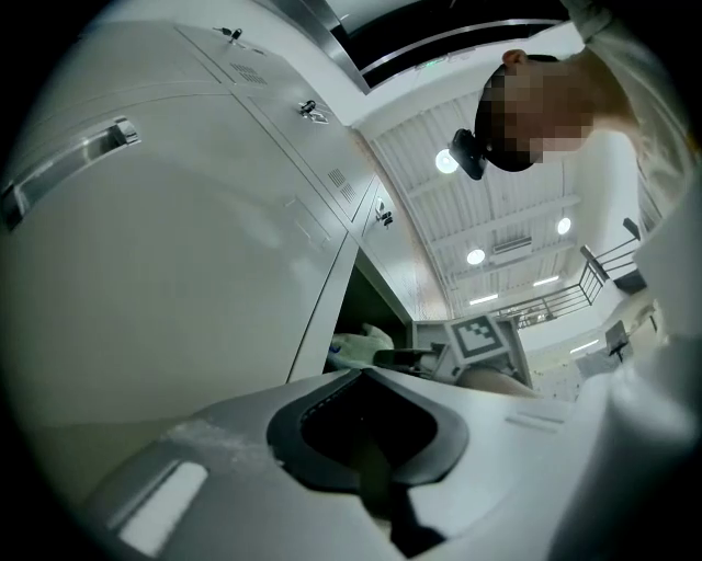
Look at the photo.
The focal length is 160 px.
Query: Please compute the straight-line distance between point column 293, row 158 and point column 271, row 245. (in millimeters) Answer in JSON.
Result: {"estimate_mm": 140}
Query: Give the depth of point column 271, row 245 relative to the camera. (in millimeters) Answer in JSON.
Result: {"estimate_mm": 125}
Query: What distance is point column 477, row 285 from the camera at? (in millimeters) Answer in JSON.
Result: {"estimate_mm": 4430}
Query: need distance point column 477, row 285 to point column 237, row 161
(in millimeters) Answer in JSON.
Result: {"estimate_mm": 5863}
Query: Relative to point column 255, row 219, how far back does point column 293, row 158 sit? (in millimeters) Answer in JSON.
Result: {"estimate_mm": 59}
